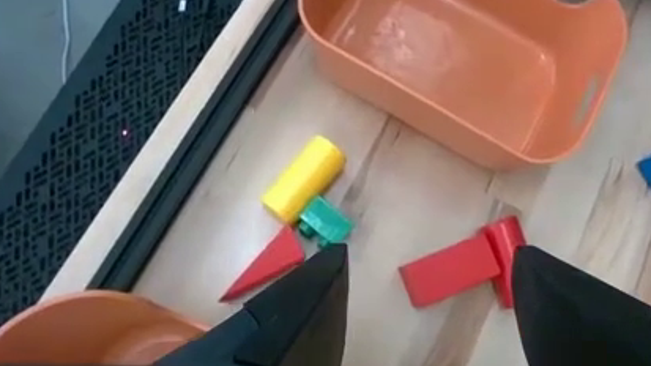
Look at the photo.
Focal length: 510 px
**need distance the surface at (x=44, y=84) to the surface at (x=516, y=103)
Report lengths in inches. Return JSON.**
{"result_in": 47.6}

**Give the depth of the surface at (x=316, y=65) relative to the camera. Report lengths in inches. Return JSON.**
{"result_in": 15.5}

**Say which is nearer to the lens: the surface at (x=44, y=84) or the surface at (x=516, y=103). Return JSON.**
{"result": "surface at (x=516, y=103)"}

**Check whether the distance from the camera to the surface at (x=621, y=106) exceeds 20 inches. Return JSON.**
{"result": false}

